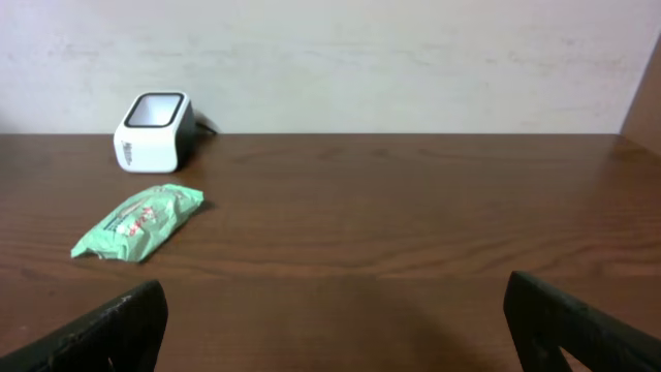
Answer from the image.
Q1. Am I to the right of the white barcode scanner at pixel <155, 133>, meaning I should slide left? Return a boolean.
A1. True

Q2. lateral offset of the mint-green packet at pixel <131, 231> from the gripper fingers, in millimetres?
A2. Left by 193 millimetres.

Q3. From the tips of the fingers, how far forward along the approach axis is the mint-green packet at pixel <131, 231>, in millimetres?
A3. 204 millimetres.

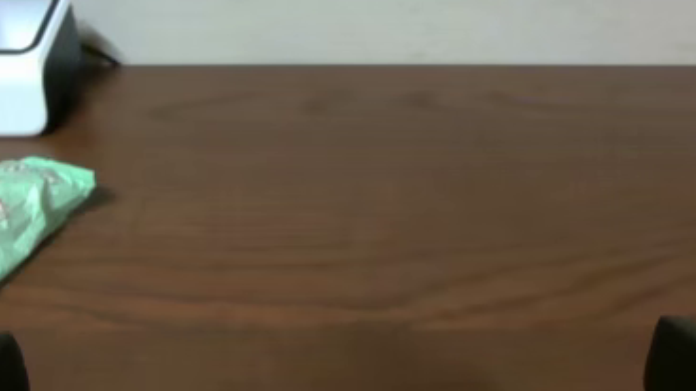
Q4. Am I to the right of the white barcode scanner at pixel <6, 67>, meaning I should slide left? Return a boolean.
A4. True

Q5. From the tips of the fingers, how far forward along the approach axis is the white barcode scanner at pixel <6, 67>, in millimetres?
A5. 373 millimetres.

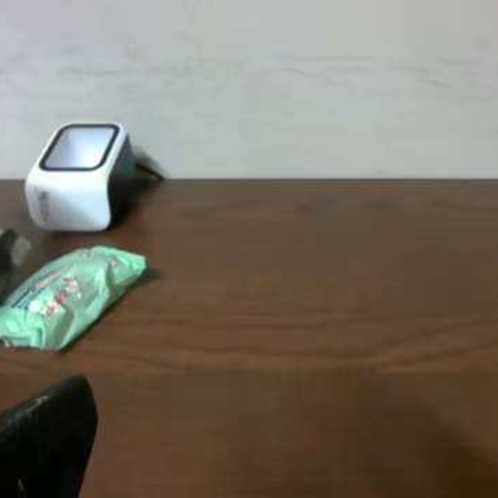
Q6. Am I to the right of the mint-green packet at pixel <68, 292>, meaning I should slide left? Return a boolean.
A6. True

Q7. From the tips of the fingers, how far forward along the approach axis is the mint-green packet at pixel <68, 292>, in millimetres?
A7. 222 millimetres.

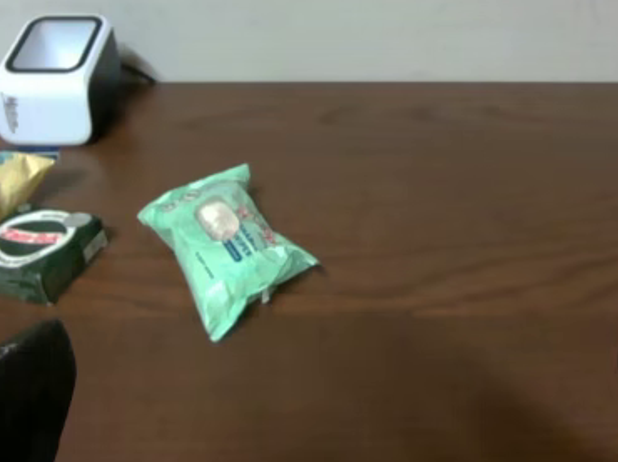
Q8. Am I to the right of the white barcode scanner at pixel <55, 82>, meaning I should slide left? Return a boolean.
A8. True

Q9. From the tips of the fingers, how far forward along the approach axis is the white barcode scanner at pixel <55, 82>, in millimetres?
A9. 374 millimetres.

